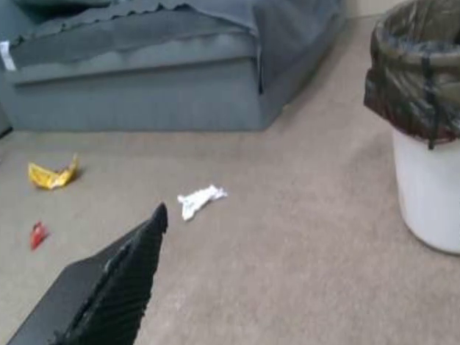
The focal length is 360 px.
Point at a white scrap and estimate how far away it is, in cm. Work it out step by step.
Location: (193, 203)
Endpoints: (182, 209), (227, 194)
Span in pixels = √((227 - 182)² + (209 - 194)²) = 47 px
True span ≈ 10.9 cm
Distance from the camera = focal length × true span / span in pixels = 360 × 10.9 / 47 = 83.5 cm
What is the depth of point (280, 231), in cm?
73.9
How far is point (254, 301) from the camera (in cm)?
61.6
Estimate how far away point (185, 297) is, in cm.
65.6
